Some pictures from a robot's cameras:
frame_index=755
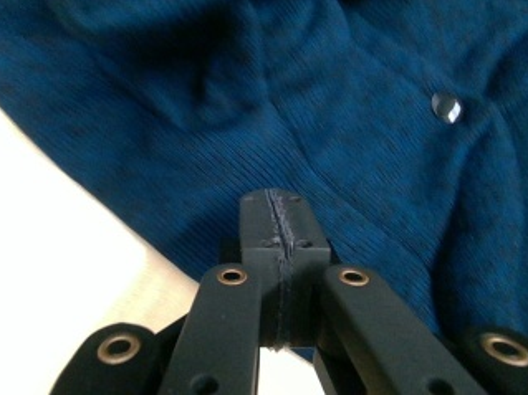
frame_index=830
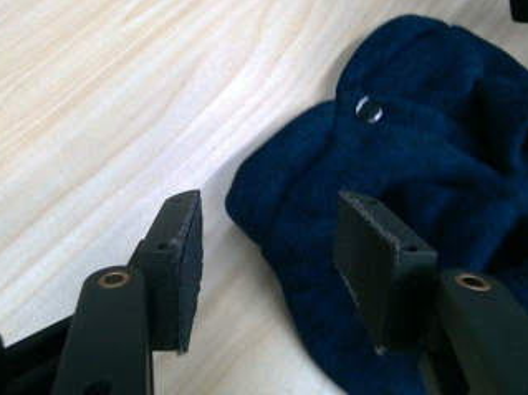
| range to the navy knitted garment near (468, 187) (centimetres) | 17 |
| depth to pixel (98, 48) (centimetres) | 19 |
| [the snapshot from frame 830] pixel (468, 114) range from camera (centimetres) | 19 |
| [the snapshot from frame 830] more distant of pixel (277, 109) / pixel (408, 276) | pixel (277, 109) |
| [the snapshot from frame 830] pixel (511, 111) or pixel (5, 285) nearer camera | pixel (5, 285) |
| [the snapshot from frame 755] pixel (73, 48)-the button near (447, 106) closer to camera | pixel (73, 48) |
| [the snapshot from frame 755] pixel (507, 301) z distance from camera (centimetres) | 13 |
